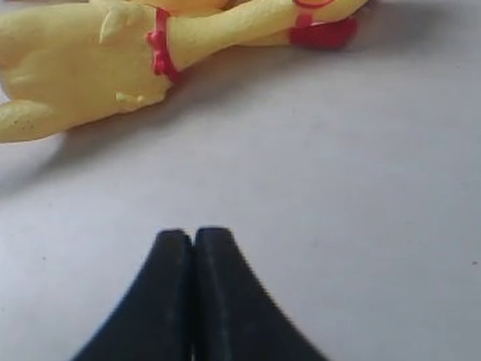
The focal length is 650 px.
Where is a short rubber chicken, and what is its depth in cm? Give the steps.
Position in the image: (77, 64)
Opposite edges: (123, 0), (149, 104)
Size in pixels = √((149 − 123)² + (104 − 0)²) = 107 px
Real size ≈ 7.3 cm
Depth = focal length × real size ÷ size in pixels = 650 × 7.3 ÷ 107 = 44.3 cm
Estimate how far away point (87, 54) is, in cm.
44.0
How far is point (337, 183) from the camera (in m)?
0.386
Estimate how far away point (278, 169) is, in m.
0.405
